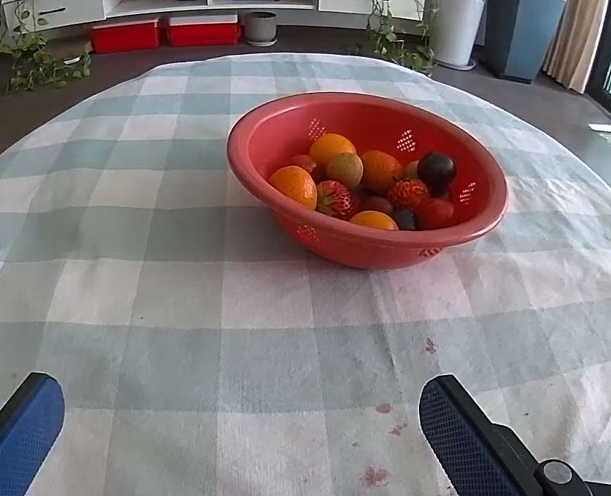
Which object has the greater depth, the surface at (x=60, y=36) or the surface at (x=293, y=210)?

The surface at (x=60, y=36) lies farther out.

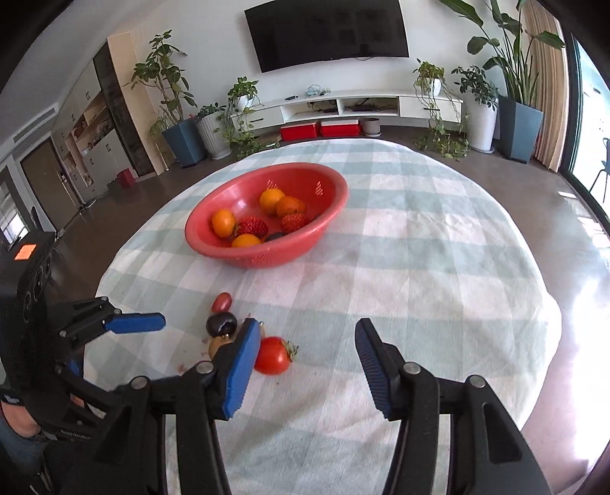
Which object has the greater depth, the surface at (x=374, y=123) or the surface at (x=180, y=361)?

The surface at (x=374, y=123) lies farther out.

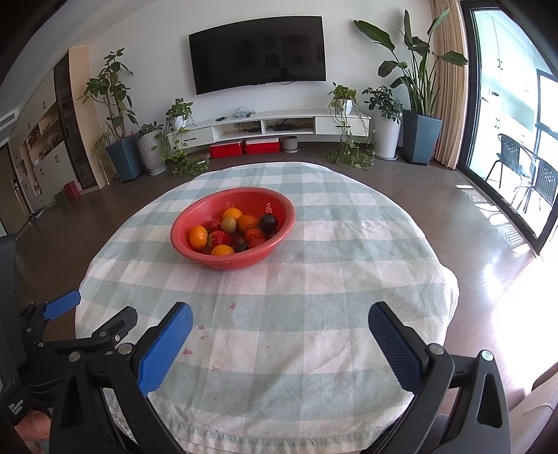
Which object has the greater depth, the surface at (x=134, y=207) or the surface at (x=324, y=371)?

The surface at (x=134, y=207) lies farther out.

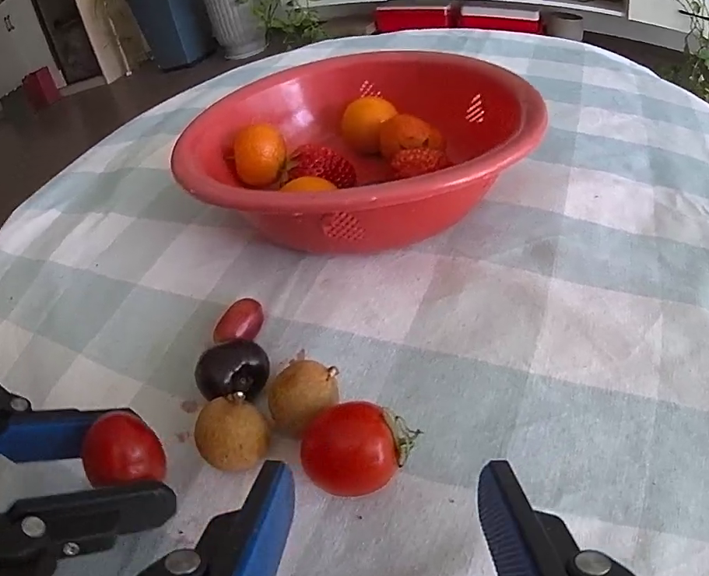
Which object has the greater depth, the surface at (x=322, y=428) or the surface at (x=153, y=170)?

The surface at (x=153, y=170) lies farther out.

